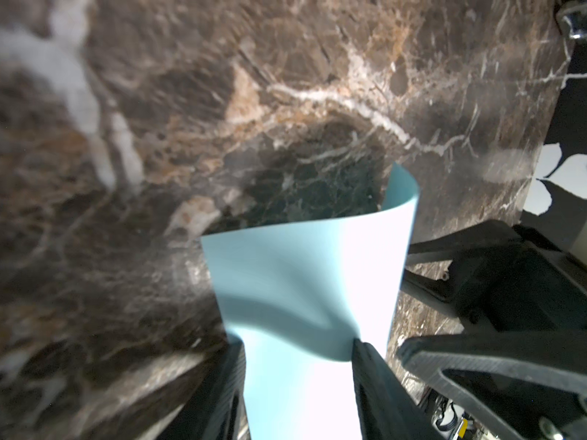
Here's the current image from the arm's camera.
| the paper at (318,290) forward offset from the jaw tips along the gripper's axis (cm) | 1 |
| lateral and vertical TCP move to the paper at (318,290) (cm; use signs: + is right and up) | 1, 2 |
